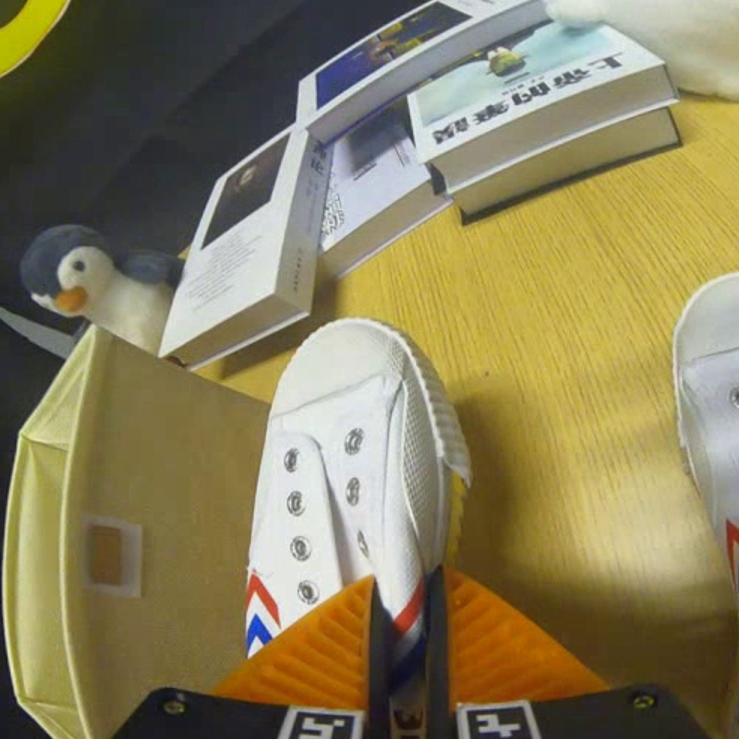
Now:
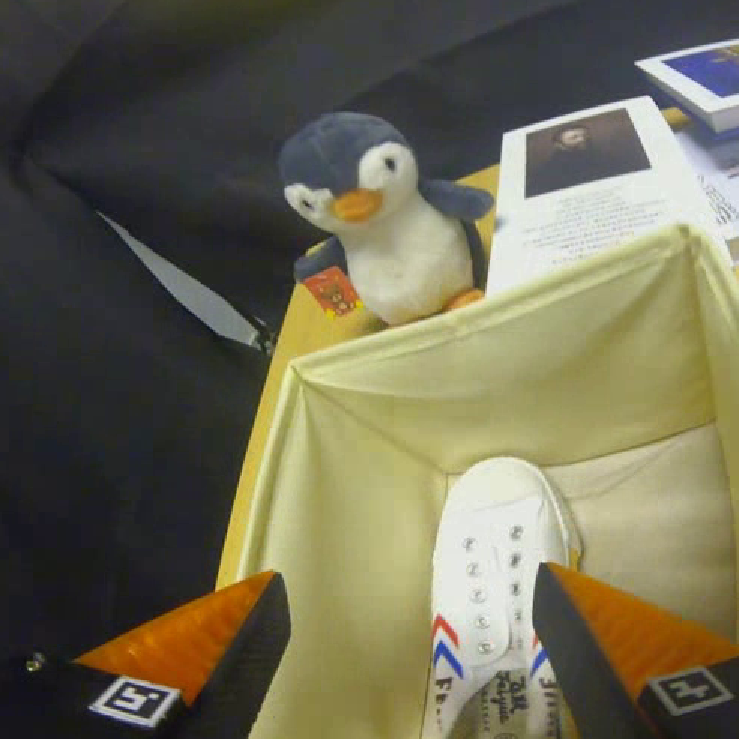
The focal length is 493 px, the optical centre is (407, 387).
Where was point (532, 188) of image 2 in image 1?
[207, 237]
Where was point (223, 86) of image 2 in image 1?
[27, 180]
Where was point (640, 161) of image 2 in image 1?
[267, 195]
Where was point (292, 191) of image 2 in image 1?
[33, 298]
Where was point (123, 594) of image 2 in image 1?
hidden
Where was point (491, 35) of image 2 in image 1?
[210, 82]
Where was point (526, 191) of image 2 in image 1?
[204, 241]
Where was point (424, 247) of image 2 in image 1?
[132, 312]
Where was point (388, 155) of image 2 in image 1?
[76, 259]
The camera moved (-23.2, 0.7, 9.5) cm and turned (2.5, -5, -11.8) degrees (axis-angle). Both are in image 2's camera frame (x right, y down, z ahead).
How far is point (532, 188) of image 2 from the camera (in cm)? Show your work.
Same point in image 1: (207, 237)
Lens distortion: too large to triangulate
Estimated depth ≈ 37.6 cm
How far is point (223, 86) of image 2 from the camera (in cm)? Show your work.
Same point in image 1: (27, 180)
Lens distortion: too large to triangulate
Estimated depth ≈ 55.5 cm
